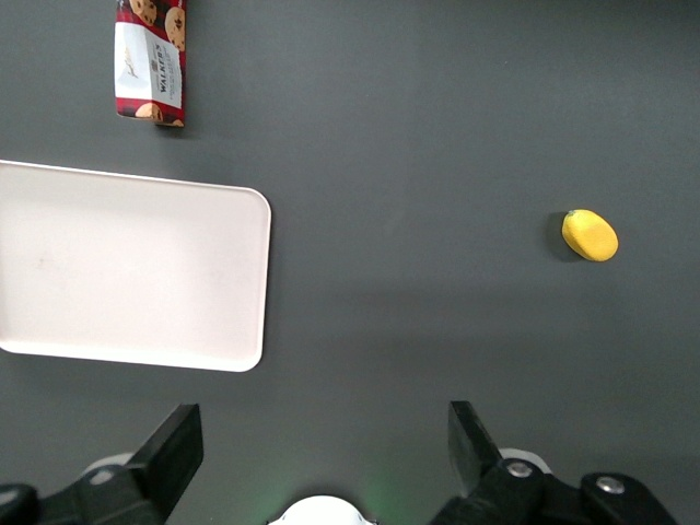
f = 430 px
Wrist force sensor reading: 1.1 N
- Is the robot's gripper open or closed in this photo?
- The gripper is open, with its two black fingers spread apart.
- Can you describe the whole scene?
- A plain dark grey surface holds a shallow pale tray on the left, a red cookie package above it, and a small yellow lemon-like object on the right. Two black gripper fingers reach in from the bottom edge, with a white rounded shape between them.
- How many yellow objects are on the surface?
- There is one yellow object.
- Compute the depth of the red cookie box at (152, 61) in camera coordinates. (Unit: inches) A rough figure will do. Tell me briefly.
- Looks like 18 inches.
- From where this photo was taken, how far away is the surface at (453, 503)? (Unit: inches) A rough figure will do. Tell me briefly.
- Close to 3 inches.
- What's the camera depth reading for the surface at (217, 236)? (Unit: inches) A rough figure will do. Tell me briefly.
- Approximately 23 inches.
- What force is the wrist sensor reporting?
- The wrist sensor is reporting 1.1 N.
- Depth of the off-white tray at (131, 264) from the viewer? (Unit: inches) A rough figure will do. Tell me briefly.
- 24 inches.
